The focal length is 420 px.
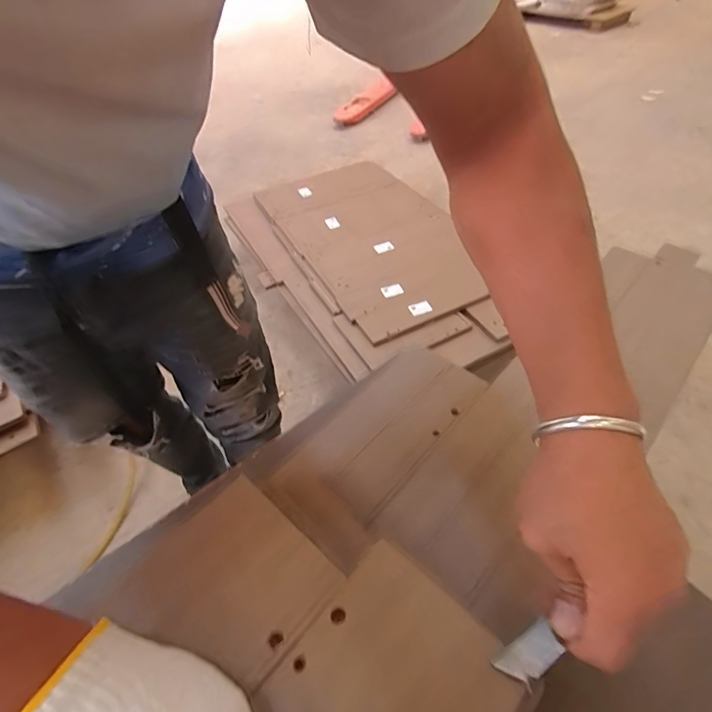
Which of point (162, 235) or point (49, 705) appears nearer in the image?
point (49, 705)

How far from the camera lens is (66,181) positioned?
0.24 m

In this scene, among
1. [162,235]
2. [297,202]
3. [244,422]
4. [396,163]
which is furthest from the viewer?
[396,163]

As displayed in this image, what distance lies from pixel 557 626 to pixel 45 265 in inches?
21.60

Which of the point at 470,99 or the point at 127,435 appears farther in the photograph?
the point at 127,435

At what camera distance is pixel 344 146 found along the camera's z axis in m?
2.25

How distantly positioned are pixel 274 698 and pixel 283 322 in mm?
1242

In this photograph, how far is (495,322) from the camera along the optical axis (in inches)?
45.86

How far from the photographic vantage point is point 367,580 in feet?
0.87

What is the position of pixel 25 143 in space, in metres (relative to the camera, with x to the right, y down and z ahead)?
(-0.164, -0.105, 0.209)

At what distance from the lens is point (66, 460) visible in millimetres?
1167

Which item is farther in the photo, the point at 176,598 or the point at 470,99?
the point at 470,99

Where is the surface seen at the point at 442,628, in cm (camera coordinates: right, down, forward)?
(5.0, 15.9, 24.6)

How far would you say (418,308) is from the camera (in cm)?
119.0

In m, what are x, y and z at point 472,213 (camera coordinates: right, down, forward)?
(0.089, -0.108, 0.322)

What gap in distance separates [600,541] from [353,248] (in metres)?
1.28

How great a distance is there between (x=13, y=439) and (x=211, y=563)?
97.1 centimetres

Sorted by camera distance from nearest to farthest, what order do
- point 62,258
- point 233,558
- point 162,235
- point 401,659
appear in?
point 401,659
point 233,558
point 62,258
point 162,235

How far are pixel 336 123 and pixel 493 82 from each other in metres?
2.40

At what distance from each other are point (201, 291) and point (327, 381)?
0.78 meters

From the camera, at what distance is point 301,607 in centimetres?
26.1

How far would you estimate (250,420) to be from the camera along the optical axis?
0.78 metres

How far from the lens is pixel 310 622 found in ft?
0.84
